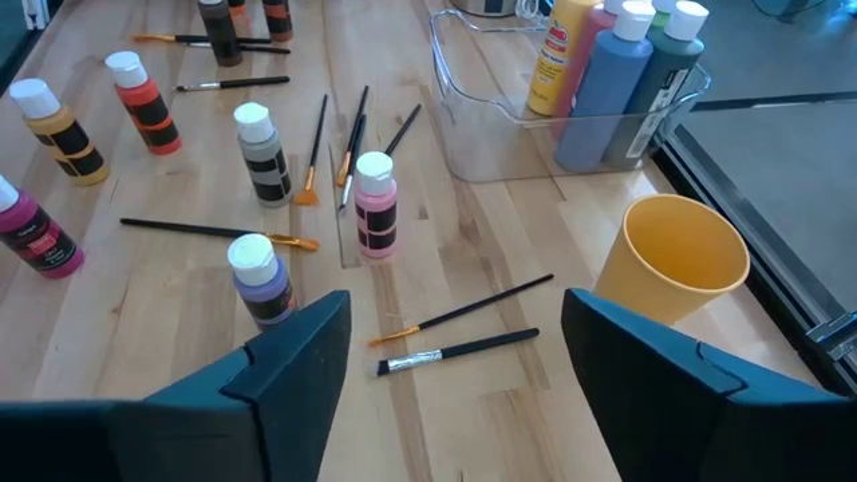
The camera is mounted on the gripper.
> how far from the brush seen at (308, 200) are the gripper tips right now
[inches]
Looks like 13.5 in.
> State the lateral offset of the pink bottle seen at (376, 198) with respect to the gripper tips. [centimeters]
I'd say 4.8 cm left.
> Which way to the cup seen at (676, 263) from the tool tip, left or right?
Right for the cup seen at (676, 263).
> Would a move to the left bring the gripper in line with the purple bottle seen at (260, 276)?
yes
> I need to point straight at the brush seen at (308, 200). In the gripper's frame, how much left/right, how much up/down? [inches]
The in-plane displacement from the gripper axis to the brush seen at (308, 200) amounts to 4.9 in left and 2.3 in down.
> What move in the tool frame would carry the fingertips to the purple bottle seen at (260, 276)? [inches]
Move 4.4 in left, 2.4 in down and 5.8 in forward.
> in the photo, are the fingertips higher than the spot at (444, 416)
Yes.
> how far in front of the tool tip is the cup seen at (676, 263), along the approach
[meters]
0.208 m from the fingertips.
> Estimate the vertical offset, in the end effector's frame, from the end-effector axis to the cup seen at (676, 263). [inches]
In gripper coordinates, the vertical correction needed to align with the cup seen at (676, 263) is 3.1 in down.
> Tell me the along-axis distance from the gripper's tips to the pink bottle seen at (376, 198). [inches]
About 8.8 in, forward only.
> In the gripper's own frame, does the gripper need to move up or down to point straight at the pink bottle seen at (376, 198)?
In the end effector's frame, the vertical direction toward the pink bottle seen at (376, 198) is down.
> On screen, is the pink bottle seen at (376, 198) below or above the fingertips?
The pink bottle seen at (376, 198) appears above the fingertips in the photo.
